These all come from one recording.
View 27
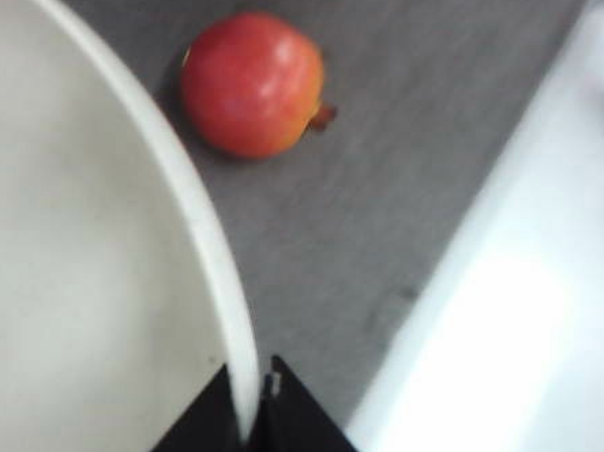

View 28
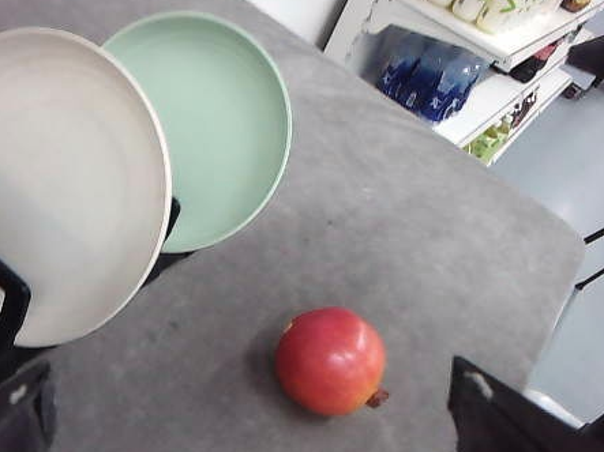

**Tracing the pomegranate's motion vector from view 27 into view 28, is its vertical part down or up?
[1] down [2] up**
1

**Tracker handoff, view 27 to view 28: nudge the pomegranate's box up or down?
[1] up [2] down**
2

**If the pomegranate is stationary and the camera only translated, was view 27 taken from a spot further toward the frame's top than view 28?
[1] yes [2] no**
2

